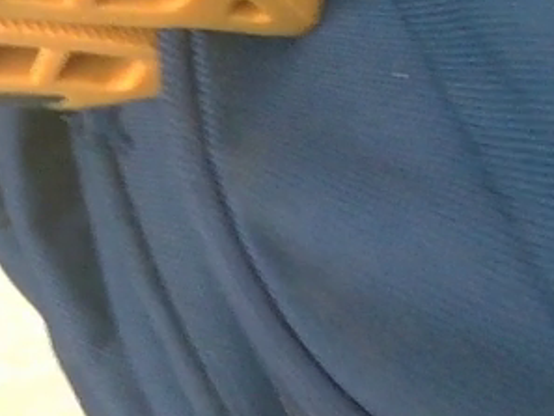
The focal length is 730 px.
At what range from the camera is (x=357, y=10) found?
8.2 centimetres

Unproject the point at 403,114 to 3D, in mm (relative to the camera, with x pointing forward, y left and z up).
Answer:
(77, -13, 10)

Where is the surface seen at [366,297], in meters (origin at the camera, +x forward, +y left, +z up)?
(0.078, -0.010, -0.010)

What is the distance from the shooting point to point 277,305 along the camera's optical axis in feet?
0.279

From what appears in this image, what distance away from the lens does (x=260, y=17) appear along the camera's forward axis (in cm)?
7.7

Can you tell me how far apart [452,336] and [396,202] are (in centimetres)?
1.5

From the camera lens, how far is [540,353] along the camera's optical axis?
6.7 centimetres

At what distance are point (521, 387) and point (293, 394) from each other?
26 millimetres

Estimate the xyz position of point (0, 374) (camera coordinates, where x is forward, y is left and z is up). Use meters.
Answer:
(0.246, 0.092, -0.056)

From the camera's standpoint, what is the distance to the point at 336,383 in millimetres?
80

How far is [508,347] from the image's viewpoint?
6.8 centimetres

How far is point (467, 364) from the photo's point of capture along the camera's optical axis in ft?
0.232

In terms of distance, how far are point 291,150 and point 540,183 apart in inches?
1.13

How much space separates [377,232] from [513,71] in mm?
21

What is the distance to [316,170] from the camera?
0.081 meters

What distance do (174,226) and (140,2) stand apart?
0.122 feet

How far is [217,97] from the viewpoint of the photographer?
9.0 cm
